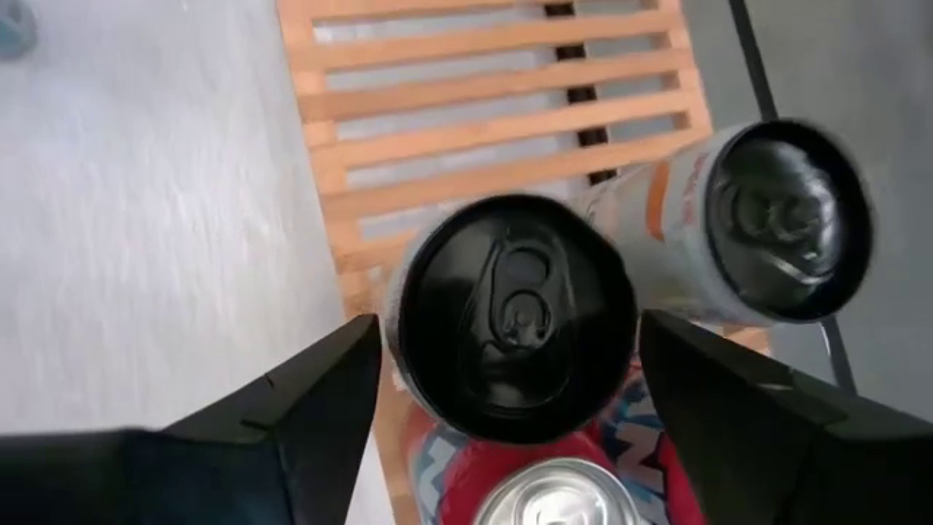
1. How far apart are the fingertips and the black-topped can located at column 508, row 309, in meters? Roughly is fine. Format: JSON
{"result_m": 0.01}
